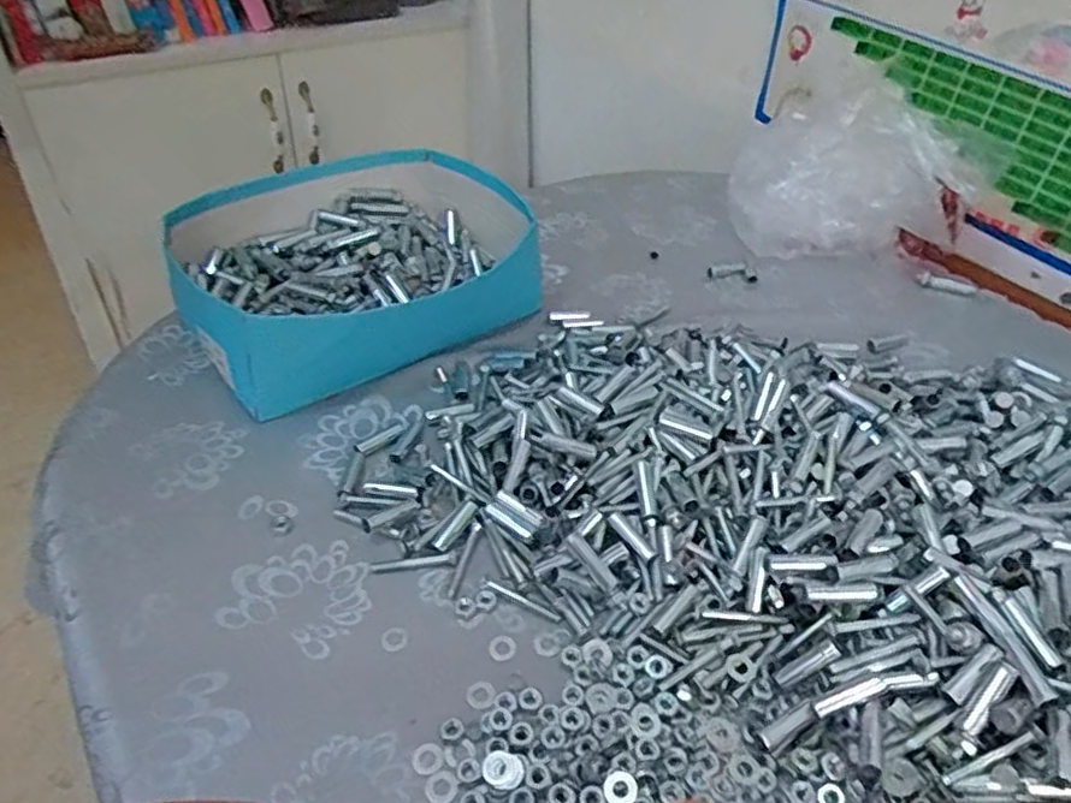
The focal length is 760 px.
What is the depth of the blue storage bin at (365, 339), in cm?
68.3
